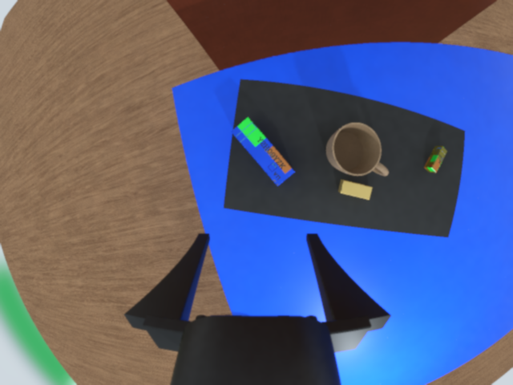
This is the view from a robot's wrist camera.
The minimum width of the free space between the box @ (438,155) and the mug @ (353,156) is 4.1 in.
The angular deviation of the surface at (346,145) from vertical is 90°.
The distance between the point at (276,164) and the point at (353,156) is 5.3 in.
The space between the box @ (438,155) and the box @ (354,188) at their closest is 5.0 in.
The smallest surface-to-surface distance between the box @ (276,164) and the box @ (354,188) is 3.2 in.
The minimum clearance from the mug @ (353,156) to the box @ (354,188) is 0.5 in.
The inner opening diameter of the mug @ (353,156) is 2.8 in.
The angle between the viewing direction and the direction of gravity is 10°.
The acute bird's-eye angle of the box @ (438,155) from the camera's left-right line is 56°.
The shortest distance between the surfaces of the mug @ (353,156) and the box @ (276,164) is 2.3 in.
